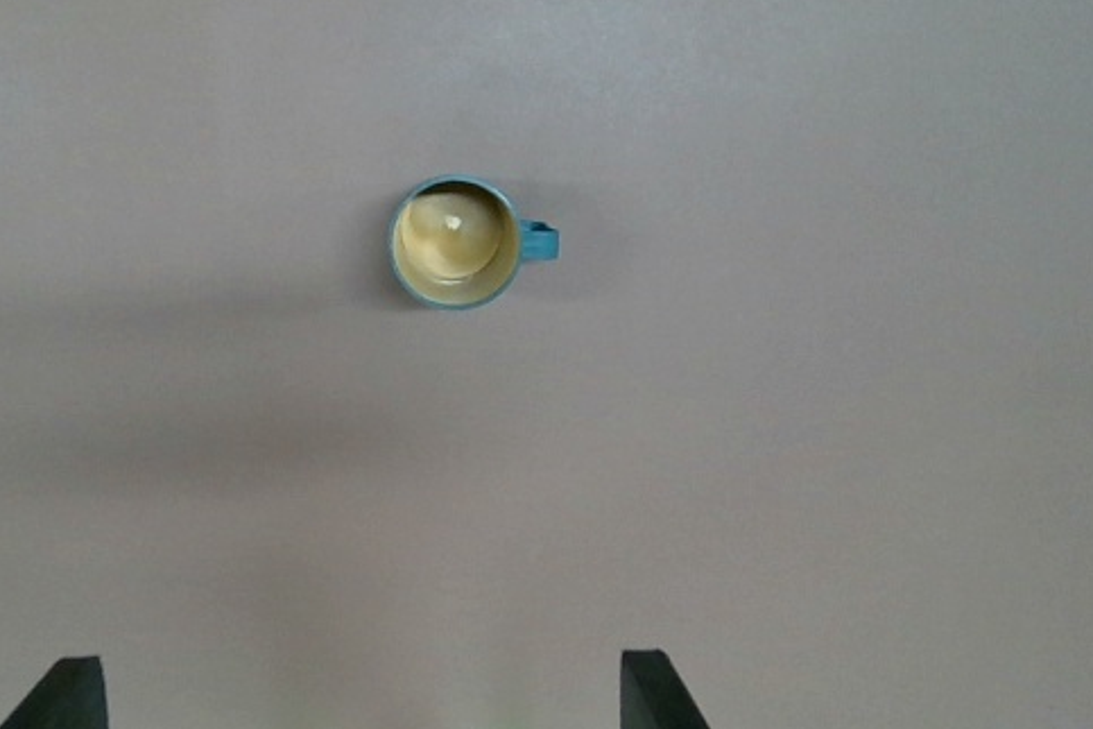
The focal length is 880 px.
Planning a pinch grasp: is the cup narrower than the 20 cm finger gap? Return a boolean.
true
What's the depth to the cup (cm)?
61.6 cm
